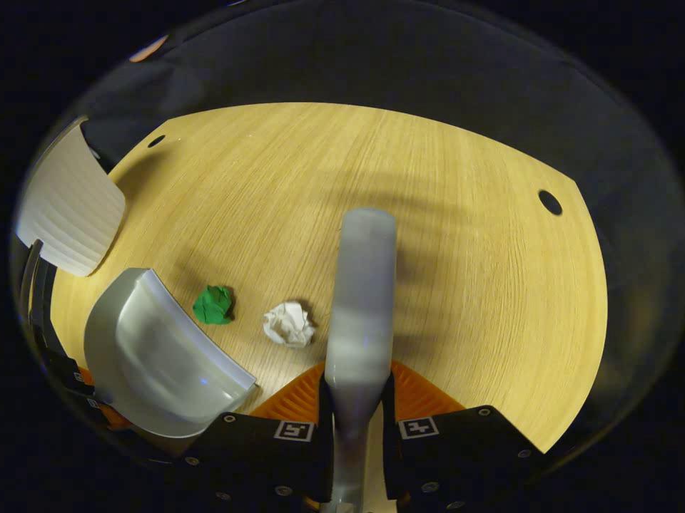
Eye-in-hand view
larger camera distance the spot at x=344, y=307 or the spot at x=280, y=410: The spot at x=344, y=307
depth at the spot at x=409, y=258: 20.5 cm
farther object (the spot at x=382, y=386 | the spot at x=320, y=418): The spot at x=382, y=386
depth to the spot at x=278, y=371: 16.4 cm
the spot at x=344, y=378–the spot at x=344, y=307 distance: 4.1 cm
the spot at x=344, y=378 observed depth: 9.6 cm
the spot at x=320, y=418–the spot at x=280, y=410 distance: 1.8 cm
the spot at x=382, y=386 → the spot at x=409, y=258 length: 13.7 cm
